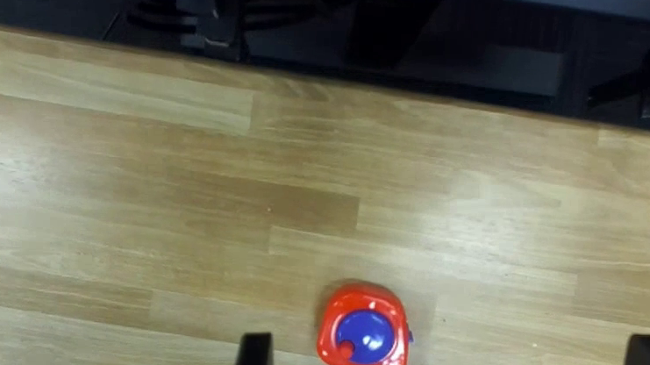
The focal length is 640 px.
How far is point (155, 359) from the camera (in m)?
0.425
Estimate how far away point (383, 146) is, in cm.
39.8
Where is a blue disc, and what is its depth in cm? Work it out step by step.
Position in the image: (363, 325)
Endpoints: (336, 336), (394, 336)
Size in pixels = 394 - 336 = 58 px
True size ≈ 3.5 cm
Distance = focal length · true size / size in pixels = 640 · 3.5 / 58 = 38.6 cm
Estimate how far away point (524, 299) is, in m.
0.413
